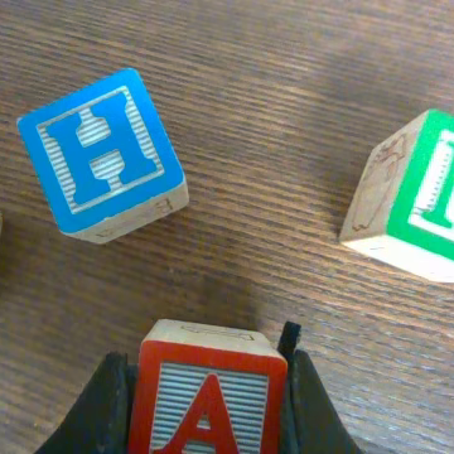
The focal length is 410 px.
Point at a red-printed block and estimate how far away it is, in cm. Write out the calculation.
Location: (213, 367)
Edge pixels: (137, 385), (280, 402)
Size in the image = √((280 - 137)² + (402 - 385)²) = 144 px
Actual size ≈ 2.6 cm
Distance = focal length × actual size / size in the image = 410 × 2.6 / 144 = 7.4 cm
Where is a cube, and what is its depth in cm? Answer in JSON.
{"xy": [445, 216], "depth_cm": 8.5}
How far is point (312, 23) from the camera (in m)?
0.122
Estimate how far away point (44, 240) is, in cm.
11.9
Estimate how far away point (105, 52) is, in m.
0.124
